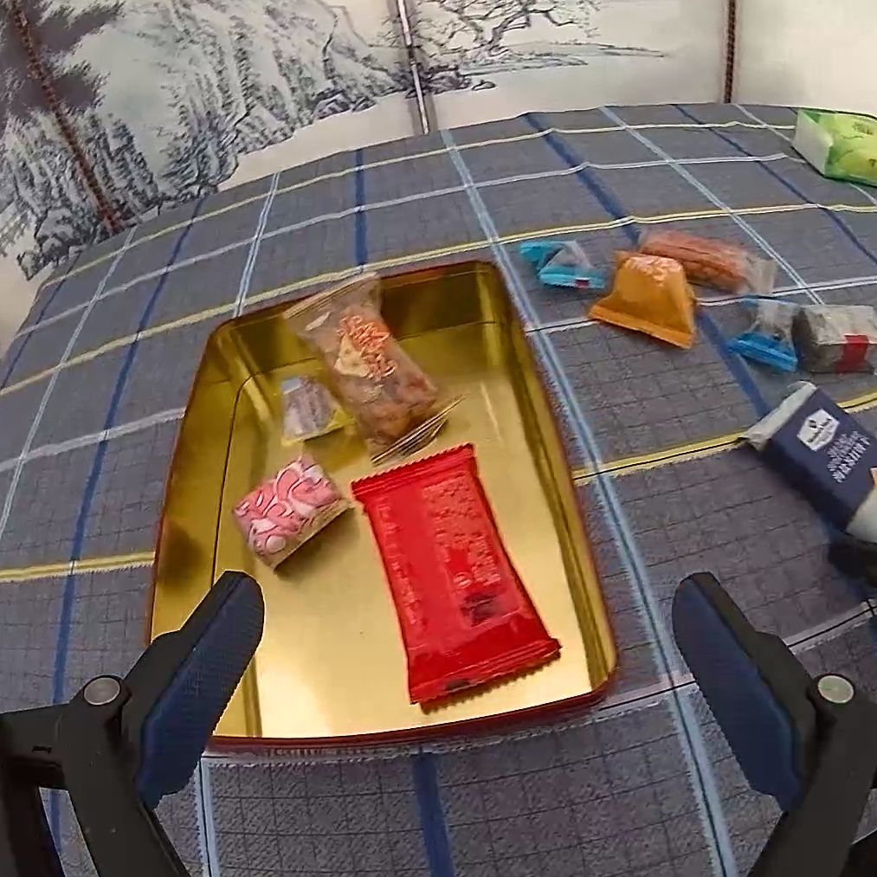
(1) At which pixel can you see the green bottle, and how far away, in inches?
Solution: not visible
(2) Locate a long red foil wrapper with one point.
Solution: (454, 577)
(3) Where in the image do you see a pink patterned sweet, and how far from the camera (in inches)?
Solution: (294, 508), 9.1 inches
(4) Give a pixel on a painted landscape screen, and its distance along the optical axis in inches.
Solution: (212, 15), 18.3 inches
(5) Point to a small pale packet.
Solution: (307, 409)
